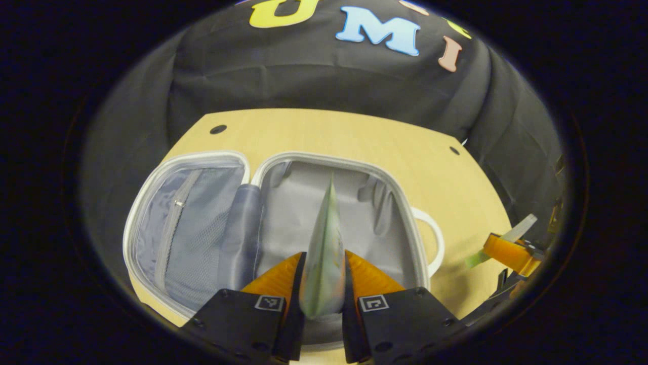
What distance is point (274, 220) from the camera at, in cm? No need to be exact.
The distance between the lens and point (274, 220) is 24cm.

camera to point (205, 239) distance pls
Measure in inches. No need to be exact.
Measured from the camera, point (205, 239) is 8in away.

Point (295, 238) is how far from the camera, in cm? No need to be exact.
The depth of point (295, 238) is 23cm.

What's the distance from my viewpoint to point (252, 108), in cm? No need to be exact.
From the viewpoint of this photo, point (252, 108) is 75cm away.

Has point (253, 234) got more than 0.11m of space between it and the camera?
Yes.

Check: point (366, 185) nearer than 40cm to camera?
Yes.

